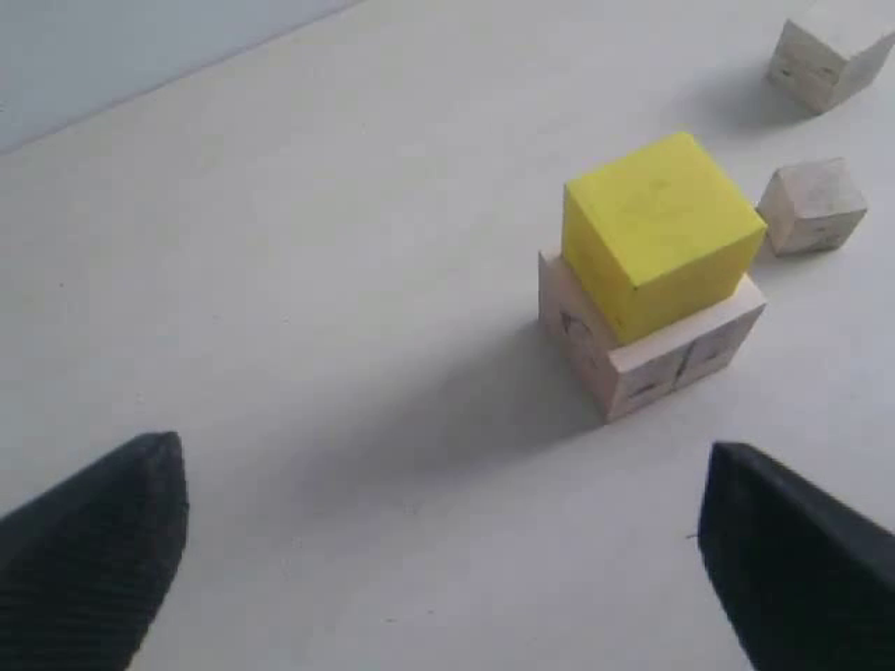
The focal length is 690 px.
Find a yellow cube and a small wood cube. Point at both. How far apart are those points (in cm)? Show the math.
Yellow cube: at (663, 236), depth: about 28.3 cm
Small wood cube: at (834, 48), depth: about 43.7 cm
Gap across the image: about 20.4 cm
Depth gap = 43.7 - 28.3 = 15.4 cm
Distance = sqrt(gap across the image^2 + depth gap^2) = sqrt(20.4^2 + 15.4^2) = 25.6 cm
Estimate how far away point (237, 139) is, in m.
0.527
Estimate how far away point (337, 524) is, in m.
0.381
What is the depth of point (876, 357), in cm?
38.7
